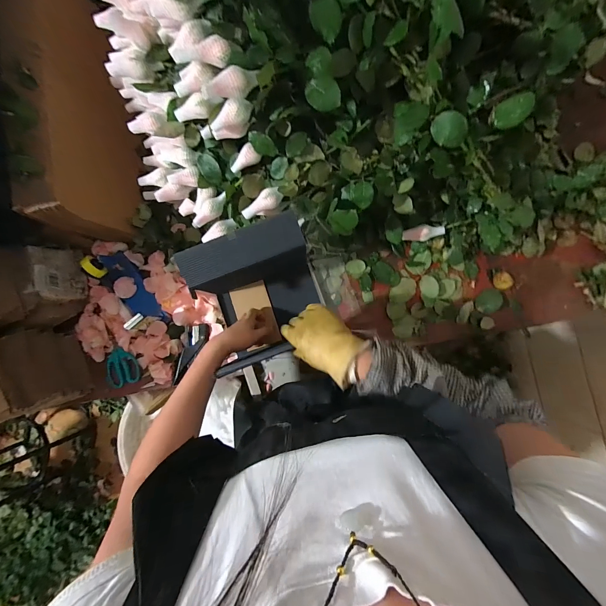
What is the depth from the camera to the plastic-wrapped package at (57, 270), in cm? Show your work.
Opposite edges: (26, 290), (87, 290)
Real size across the line of sight ≈ 13.1 cm
Size in the image = 87 − 26 = 61 px
Focal length ≈ 300 px
Depth = focal length × real size / size in the image = 300 × 13.1 / 61 = 64.4 cm
